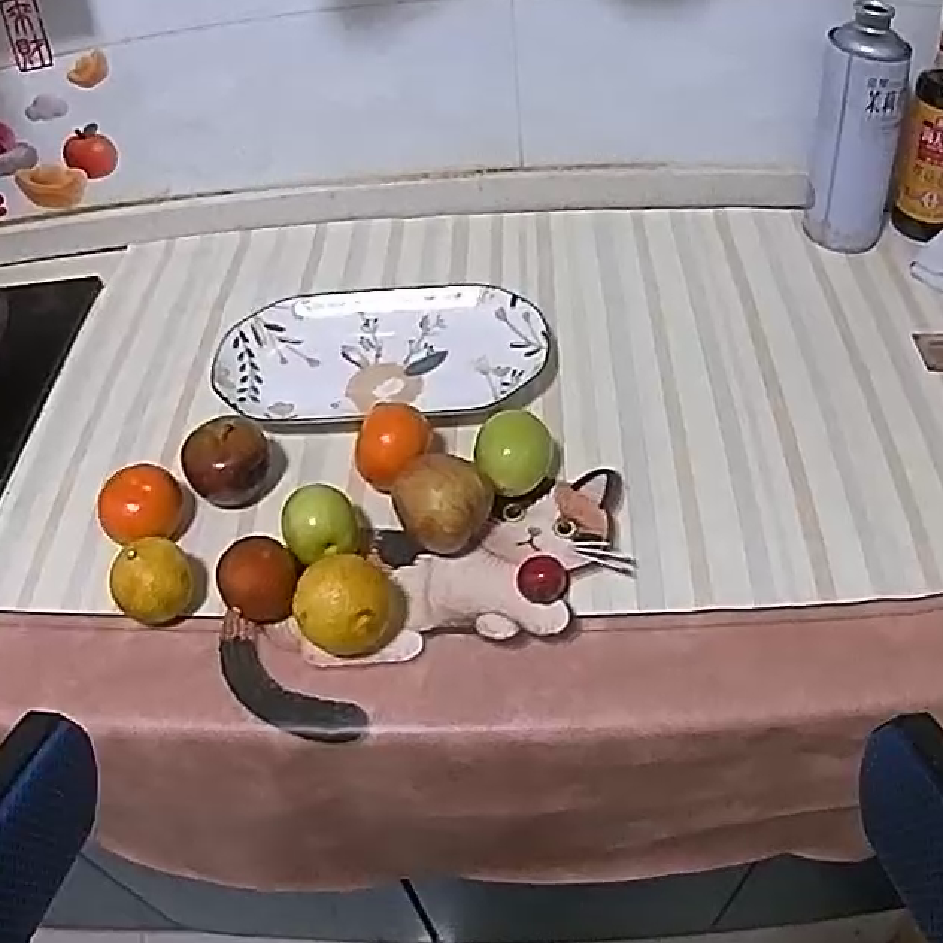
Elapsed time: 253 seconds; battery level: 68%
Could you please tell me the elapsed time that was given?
253 seconds
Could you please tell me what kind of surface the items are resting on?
They are on a counter covered with a striped cloth that has a pink border and a cat design.
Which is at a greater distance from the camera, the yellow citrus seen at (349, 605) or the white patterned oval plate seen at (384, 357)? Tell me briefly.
Farther: the white patterned oval plate
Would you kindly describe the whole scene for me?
A group of round fruits in orange, yellow, green, brown and red tones sits on a striped cloth with a cat picture on it. Behind the fruits is a white patterned plate, and a spray-can-like container and a dark bottle stand at the back right. Two dark blue gripper fingers are visible at the lower left and right edges.
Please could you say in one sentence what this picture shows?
It shows assorted round fruits in front of an empty decorated plate on a cloth-covered kitchen counter.
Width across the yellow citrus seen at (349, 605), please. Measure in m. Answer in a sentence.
That'd be about 0.07 metres.
